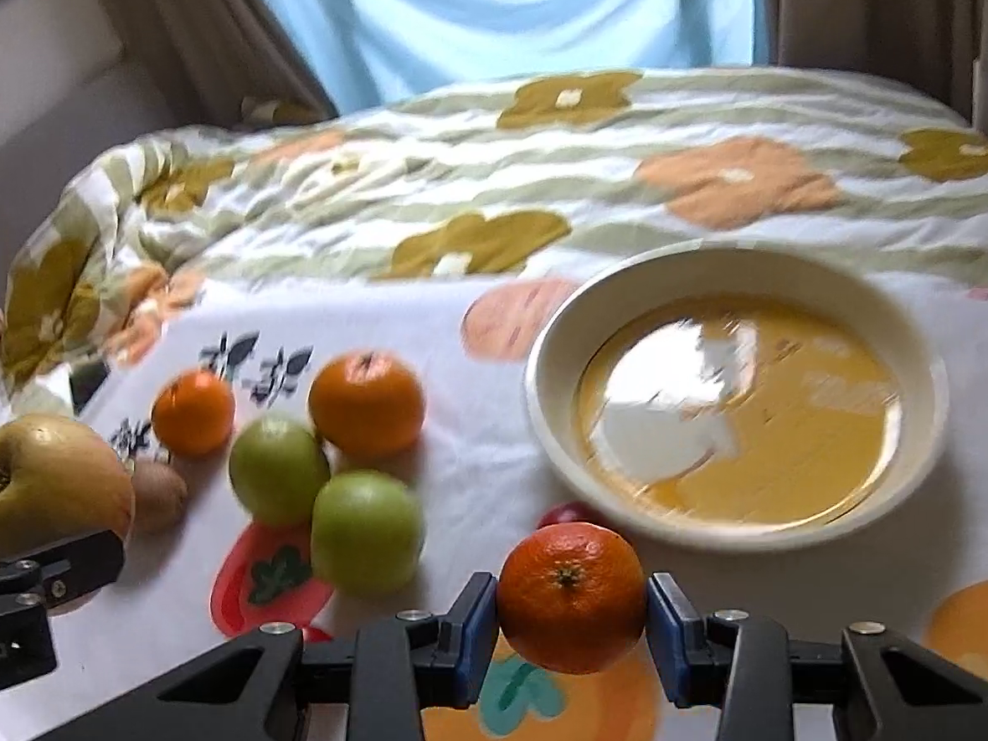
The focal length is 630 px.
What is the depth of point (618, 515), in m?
0.23
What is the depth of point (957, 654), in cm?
20.2
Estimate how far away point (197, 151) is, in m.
1.24
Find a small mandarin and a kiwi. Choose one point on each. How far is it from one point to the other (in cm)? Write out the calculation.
Small mandarin: pixel (572, 600), depth ≈ 12.2 cm
Kiwi: pixel (157, 496), depth ≈ 29.7 cm
Gap across the image ≈ 23.3 cm
Depth gap = 29.7 - 12.2 = 17.5 cm
Distance = √(gap across the image² + depth gap²) = √(23.3² + 17.5²) = 29.1 cm
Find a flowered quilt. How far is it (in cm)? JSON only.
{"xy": [559, 152], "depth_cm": 94.0}
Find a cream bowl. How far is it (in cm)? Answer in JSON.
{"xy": [735, 328], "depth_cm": 33.1}
